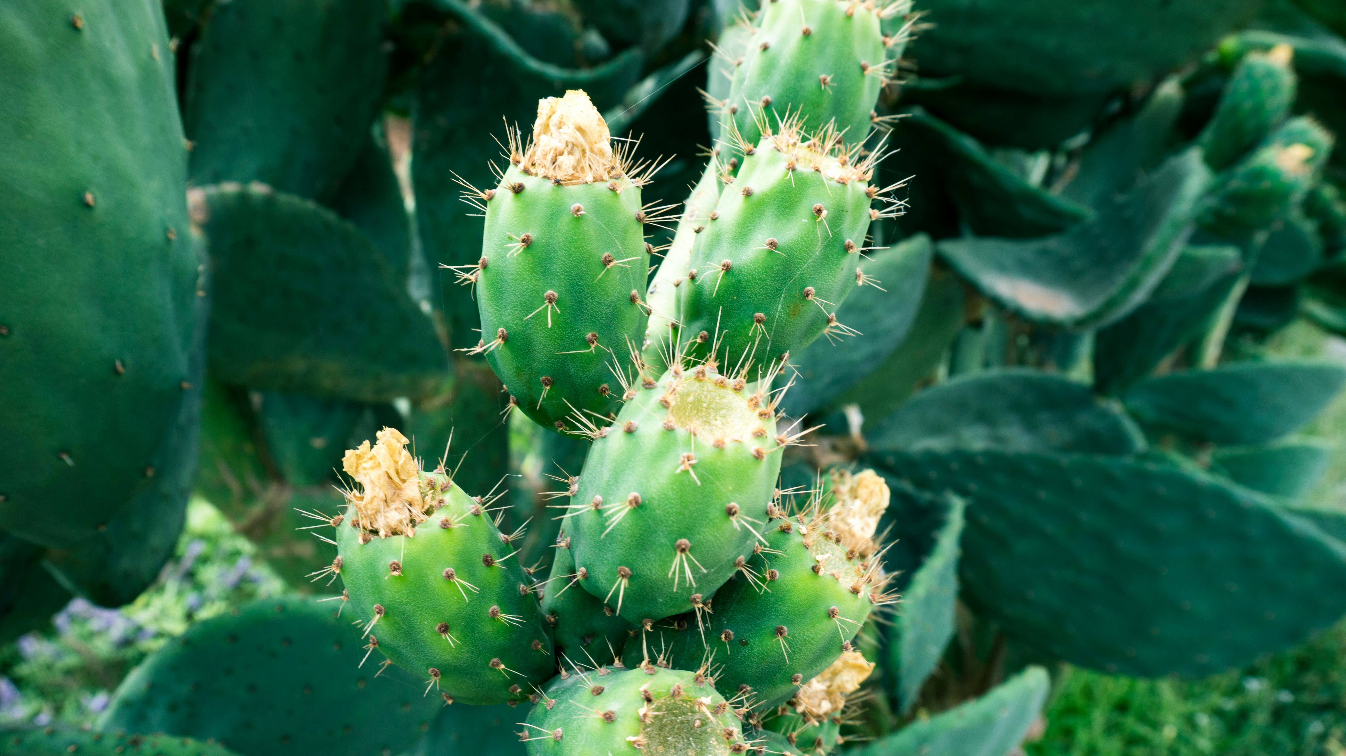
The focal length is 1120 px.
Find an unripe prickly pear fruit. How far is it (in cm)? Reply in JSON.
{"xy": [561, 265], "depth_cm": 27.2}
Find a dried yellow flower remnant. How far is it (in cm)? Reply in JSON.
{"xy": [385, 486], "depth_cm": 26.5}
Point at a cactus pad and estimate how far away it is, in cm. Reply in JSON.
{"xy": [1091, 253], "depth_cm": 71.3}
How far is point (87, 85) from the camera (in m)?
0.38
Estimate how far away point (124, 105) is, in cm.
39.2
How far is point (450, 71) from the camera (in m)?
0.59
